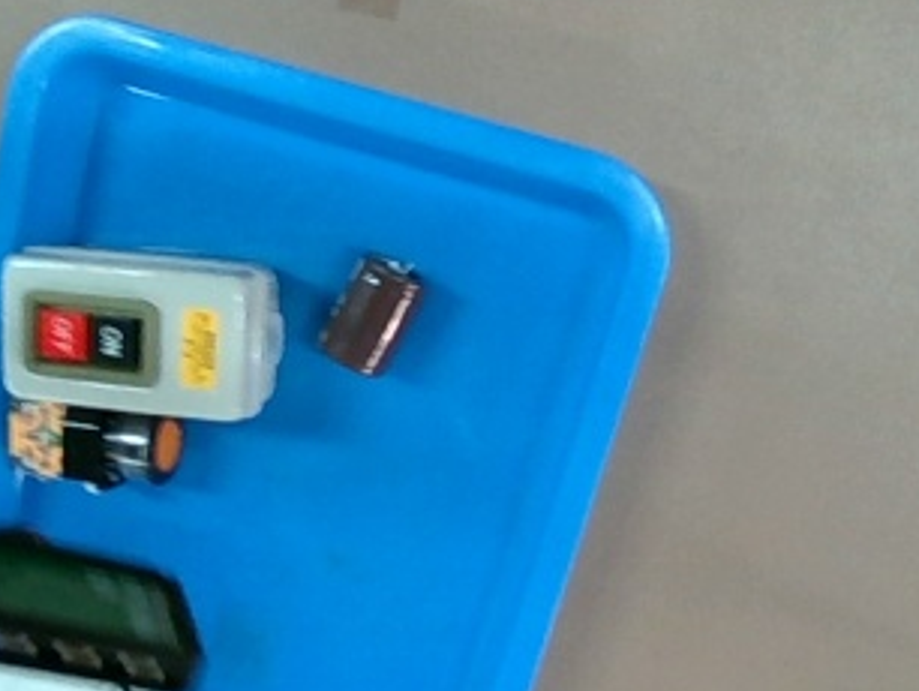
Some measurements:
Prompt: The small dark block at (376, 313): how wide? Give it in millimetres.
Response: ~28 mm

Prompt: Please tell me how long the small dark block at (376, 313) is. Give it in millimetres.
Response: ~43 mm

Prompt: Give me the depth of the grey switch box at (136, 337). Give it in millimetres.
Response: ~439 mm

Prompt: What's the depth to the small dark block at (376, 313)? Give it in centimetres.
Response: ~45.0 cm

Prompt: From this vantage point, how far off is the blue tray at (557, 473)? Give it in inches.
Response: ~17.9 in

